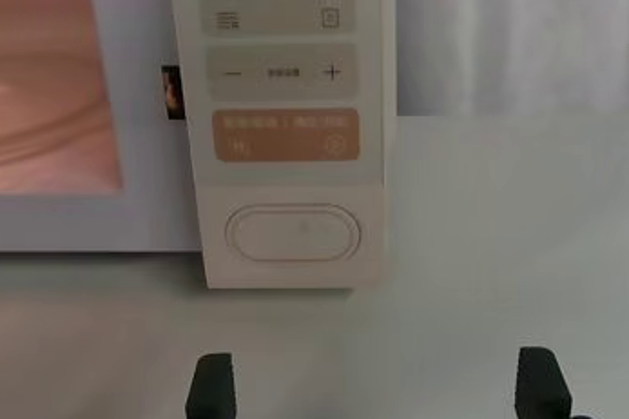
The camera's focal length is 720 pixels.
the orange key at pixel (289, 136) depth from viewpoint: 28.6 cm
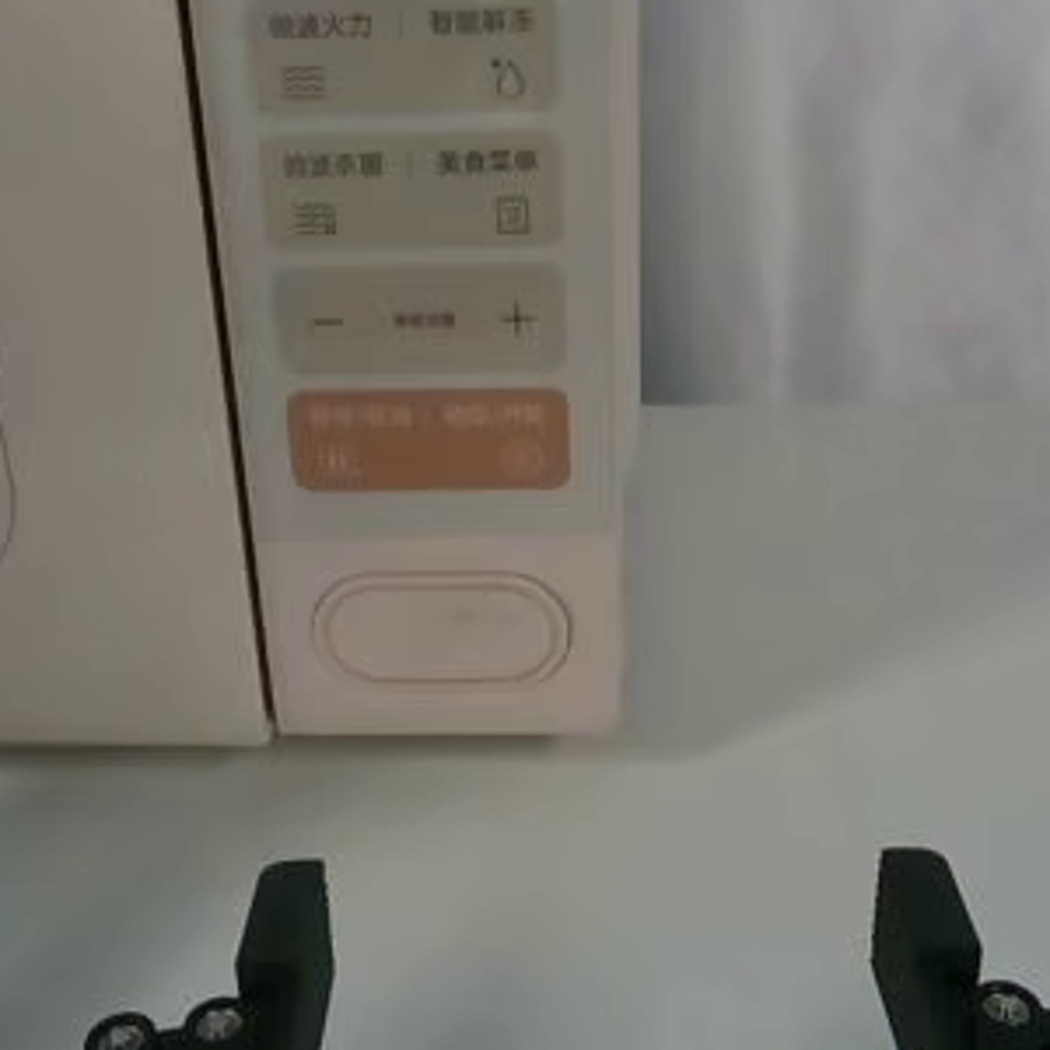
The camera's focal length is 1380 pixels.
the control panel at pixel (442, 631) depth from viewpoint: 30.7 cm
